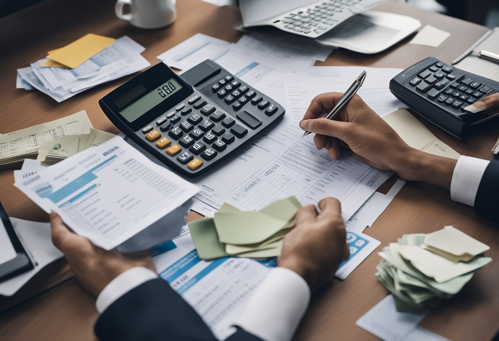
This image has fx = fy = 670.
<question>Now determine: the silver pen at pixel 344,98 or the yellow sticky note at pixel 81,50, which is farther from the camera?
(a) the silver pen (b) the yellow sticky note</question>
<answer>(b)</answer>
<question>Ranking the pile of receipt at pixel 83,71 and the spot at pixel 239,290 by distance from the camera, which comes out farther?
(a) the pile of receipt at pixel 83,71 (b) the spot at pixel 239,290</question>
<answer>(a)</answer>
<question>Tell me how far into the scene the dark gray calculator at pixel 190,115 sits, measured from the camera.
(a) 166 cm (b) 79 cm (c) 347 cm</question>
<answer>(b)</answer>
